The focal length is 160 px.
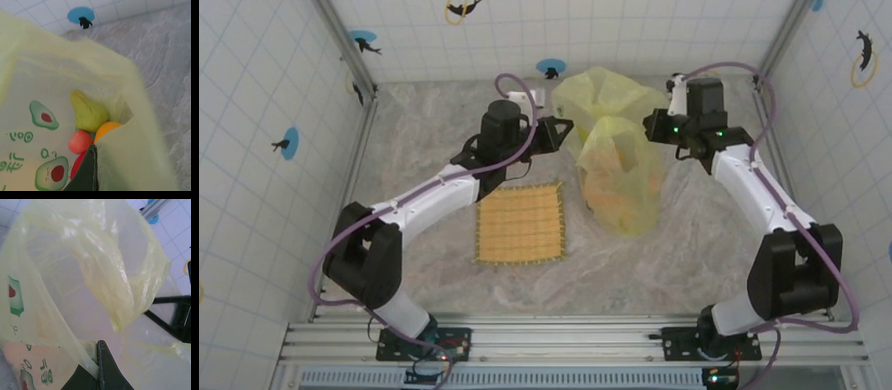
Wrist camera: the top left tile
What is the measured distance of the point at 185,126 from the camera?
0.262 metres

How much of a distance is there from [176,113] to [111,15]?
0.324 metres

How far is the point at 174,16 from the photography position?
1.155ft

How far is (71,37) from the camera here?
1.607 feet

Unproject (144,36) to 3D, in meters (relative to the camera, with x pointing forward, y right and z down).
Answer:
(0.368, 0.116, -0.139)

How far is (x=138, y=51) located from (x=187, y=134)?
20.1cm

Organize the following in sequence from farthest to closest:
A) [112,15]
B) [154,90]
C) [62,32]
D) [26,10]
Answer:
1. [62,32]
2. [26,10]
3. [112,15]
4. [154,90]

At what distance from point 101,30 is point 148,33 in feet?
0.444

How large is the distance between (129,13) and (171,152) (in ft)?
1.190

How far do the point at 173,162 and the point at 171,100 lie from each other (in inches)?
4.24

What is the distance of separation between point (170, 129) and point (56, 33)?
1.573 ft

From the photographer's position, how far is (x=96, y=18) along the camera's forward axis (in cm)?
46.2

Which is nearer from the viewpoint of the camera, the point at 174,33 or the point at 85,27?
the point at 174,33

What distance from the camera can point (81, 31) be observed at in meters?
0.476

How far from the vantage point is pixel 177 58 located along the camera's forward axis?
313mm

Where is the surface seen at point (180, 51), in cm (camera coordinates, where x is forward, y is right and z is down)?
(31.5, 17.2, -9.0)

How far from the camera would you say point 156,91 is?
30.7 centimetres

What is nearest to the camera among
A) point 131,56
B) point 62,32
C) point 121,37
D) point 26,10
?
point 131,56

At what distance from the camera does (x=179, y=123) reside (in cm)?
26.8

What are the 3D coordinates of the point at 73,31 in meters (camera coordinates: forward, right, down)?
(0.504, -0.072, -0.206)

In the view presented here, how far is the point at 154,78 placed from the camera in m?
0.318

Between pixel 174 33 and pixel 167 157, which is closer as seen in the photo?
pixel 167 157

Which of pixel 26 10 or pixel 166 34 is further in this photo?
pixel 26 10
